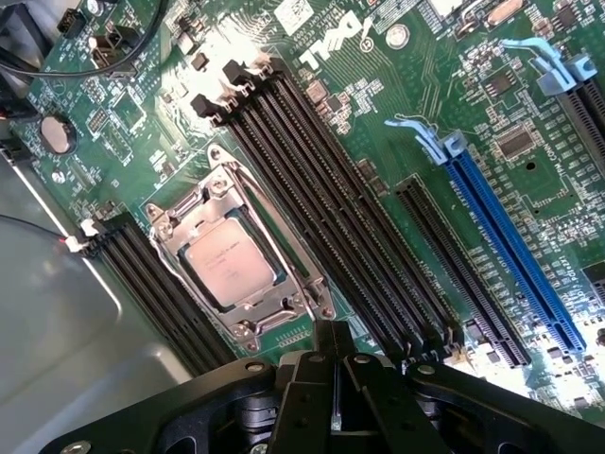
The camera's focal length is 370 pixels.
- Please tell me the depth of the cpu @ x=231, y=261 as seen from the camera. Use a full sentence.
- The range from the camera to the cpu @ x=231, y=261 is 188 millimetres.
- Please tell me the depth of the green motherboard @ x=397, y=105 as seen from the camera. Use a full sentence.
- The range from the camera to the green motherboard @ x=397, y=105 is 143 millimetres.
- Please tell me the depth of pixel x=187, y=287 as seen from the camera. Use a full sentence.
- The range from the camera to pixel x=187, y=287 is 213 millimetres.
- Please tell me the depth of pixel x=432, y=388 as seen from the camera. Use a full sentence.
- The range from the camera to pixel x=432, y=388 is 96 millimetres.
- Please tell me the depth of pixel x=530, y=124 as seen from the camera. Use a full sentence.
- The range from the camera to pixel x=530, y=124 is 129 millimetres.
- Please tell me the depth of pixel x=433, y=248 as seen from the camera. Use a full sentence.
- The range from the camera to pixel x=433, y=248 is 148 millimetres.
